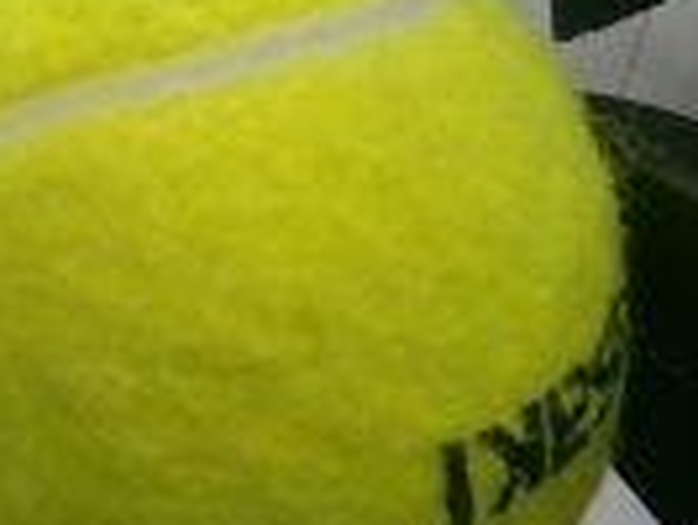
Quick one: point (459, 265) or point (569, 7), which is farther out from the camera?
point (569, 7)
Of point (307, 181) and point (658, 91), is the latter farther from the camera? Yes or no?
yes
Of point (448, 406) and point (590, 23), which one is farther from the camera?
point (590, 23)
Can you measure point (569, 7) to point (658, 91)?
roughly 8 cm
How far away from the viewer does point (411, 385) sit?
roughly 7 cm
